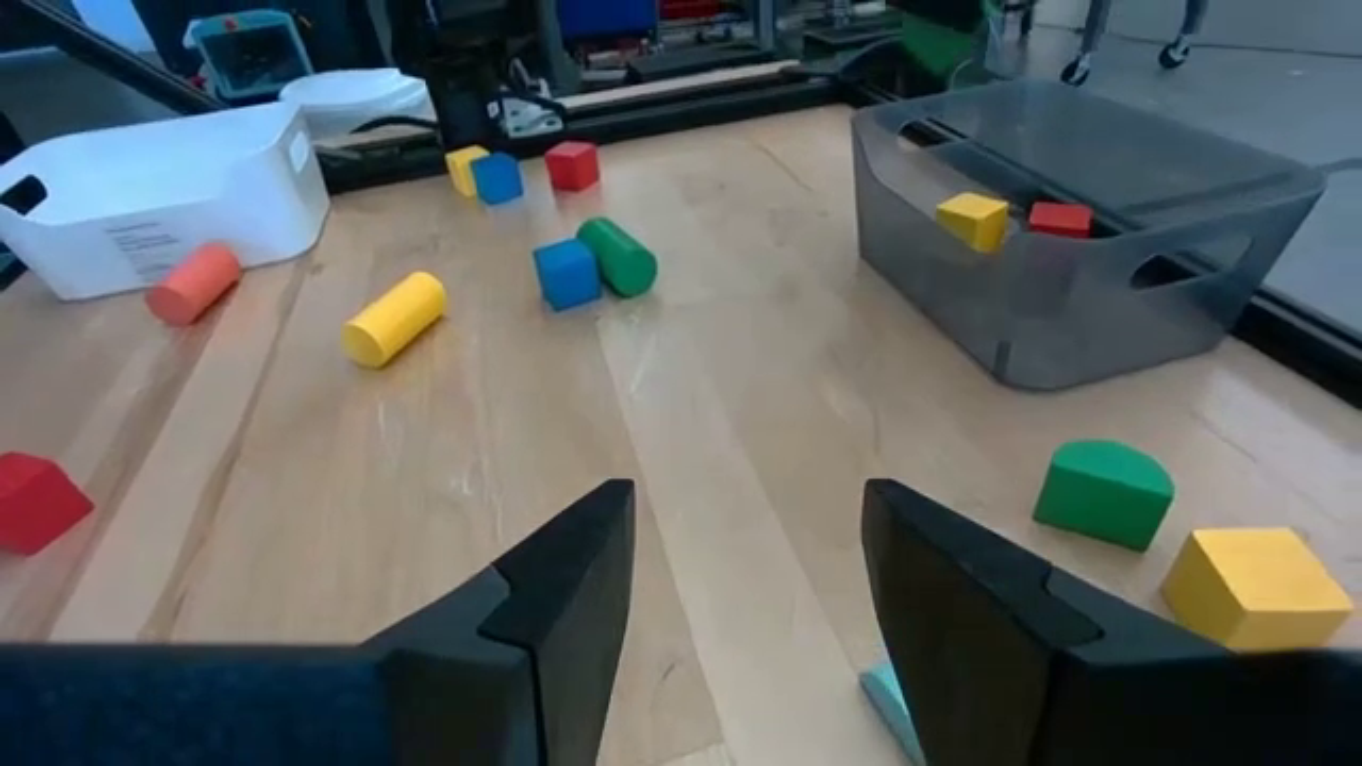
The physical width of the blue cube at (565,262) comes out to 3.5 cm.
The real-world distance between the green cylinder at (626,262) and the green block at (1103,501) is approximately 27.4 cm.
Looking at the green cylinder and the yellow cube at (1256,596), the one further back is the green cylinder.
